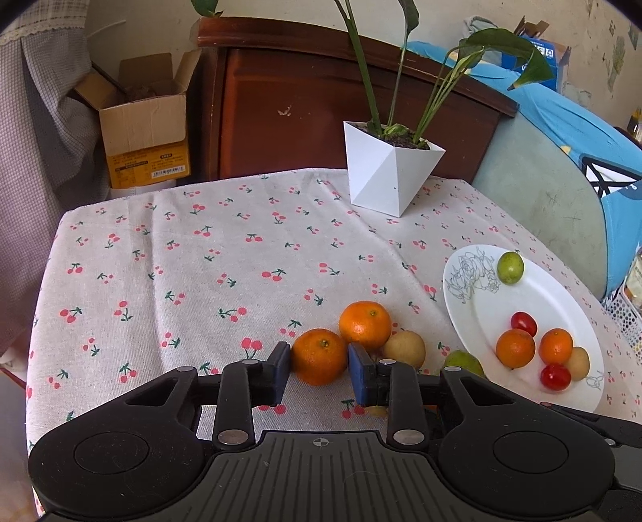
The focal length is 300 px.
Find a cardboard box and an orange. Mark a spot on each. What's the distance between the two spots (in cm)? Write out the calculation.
Cardboard box: pixel (143, 133), depth: about 31.2 cm
Orange: pixel (364, 323), depth: about 17.2 cm
Gap in the image plane: about 34.0 cm
Depth gap = 31.2 - 17.2 = 14.0 cm
Total distance = sqrt(gap in the image plane^2 + depth gap^2) = sqrt(34.0^2 + 14.0^2) = 36.8 cm
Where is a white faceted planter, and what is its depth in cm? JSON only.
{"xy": [386, 174], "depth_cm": 27.6}
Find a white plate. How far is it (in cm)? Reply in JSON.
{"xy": [482, 305], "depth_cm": 23.1}
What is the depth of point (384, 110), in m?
0.312
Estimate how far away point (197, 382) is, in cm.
8.9
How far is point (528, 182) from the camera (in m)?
0.398
